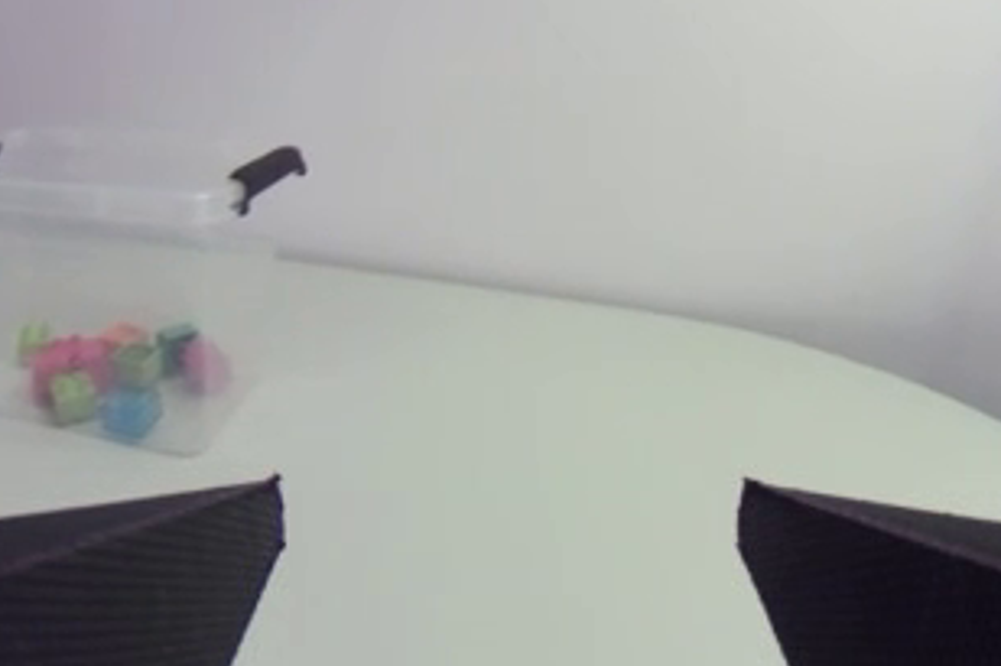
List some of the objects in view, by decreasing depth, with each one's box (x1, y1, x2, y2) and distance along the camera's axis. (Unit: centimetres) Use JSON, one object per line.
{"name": "colorful small cube", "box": [101, 387, 162, 442], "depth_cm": 42.8}
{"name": "colorful small cube", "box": [49, 370, 101, 426], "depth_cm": 42.6}
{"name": "colorful small cube", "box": [182, 335, 231, 396], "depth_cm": 42.0}
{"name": "colorful small cube", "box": [114, 341, 162, 390], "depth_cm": 41.3}

